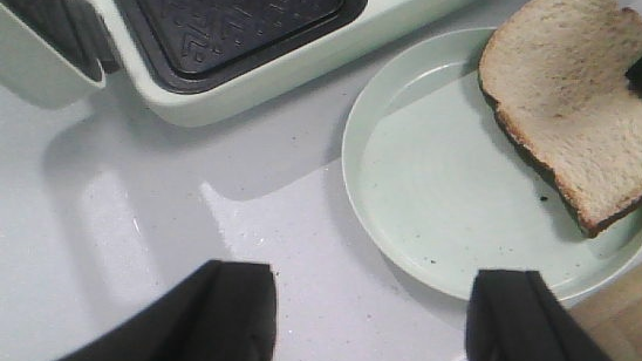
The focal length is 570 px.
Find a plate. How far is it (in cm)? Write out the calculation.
Location: (446, 198)
Edges: (373, 77), (591, 291)
Size in the image = √((591 − 373)² + (291 − 77)²) = 305 px
True size ≈ 17.8 cm
Distance = focal length × true size ÷ size in the image = 570 × 17.8 ÷ 305 = 33.3 cm
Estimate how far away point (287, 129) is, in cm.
37.4
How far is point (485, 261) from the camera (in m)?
0.32
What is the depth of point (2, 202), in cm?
36.1
